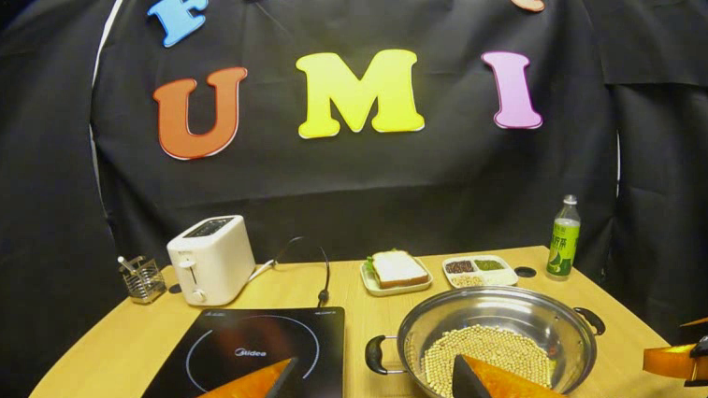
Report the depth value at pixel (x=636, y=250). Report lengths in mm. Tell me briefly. Estimated at 596 mm.
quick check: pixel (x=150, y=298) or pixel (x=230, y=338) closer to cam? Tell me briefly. pixel (x=230, y=338)
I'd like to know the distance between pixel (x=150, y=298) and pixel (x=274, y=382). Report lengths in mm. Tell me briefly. I'd say 602 mm.
